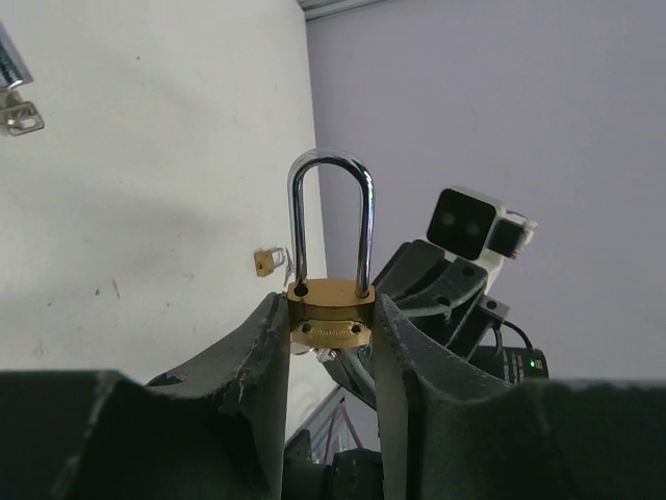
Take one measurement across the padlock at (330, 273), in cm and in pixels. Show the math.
Real size ≈ 6.5 cm
Opposite edges: (330, 151), (330, 348)
Size in pixels = 348 − 151 = 197 px
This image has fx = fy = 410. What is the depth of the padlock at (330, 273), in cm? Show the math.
Distance from the camera = focal length × real size ÷ size in pixels = 410 × 6.5 ÷ 197 = 13.5 cm
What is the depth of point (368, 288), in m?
0.14
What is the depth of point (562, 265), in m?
0.69
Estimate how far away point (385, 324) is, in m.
0.11
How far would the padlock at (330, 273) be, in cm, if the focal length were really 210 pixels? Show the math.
Distance from the camera = focal length × real size ÷ size in pixels = 210 × 6.5 ÷ 197 = 6.9 cm
